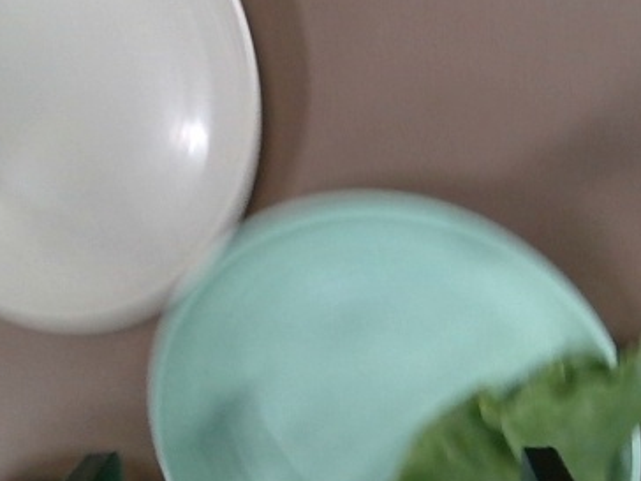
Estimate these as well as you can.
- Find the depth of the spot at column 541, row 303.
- Roughly 0.259 m.
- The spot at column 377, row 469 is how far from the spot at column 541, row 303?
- Roughly 0.108 m.
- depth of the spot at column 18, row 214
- Roughly 0.329 m.
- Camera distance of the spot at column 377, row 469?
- Roughly 0.306 m.
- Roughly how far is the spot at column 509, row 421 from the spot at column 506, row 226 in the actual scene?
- Roughly 0.076 m.
